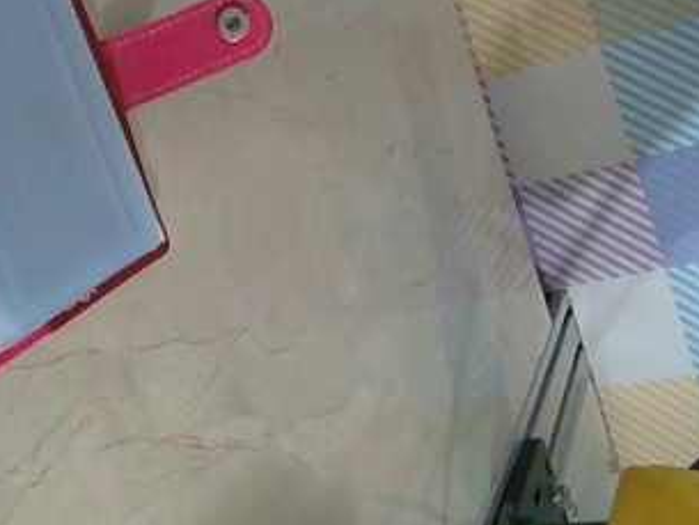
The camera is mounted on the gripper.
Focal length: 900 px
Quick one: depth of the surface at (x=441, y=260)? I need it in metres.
about 0.494m
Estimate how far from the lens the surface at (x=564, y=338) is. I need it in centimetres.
about 72.8cm
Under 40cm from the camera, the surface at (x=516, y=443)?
no
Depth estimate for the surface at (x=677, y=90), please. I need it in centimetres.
about 69.1cm
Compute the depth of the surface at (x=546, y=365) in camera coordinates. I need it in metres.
about 0.655m
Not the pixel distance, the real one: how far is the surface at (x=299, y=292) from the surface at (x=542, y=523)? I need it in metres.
about 0.220m
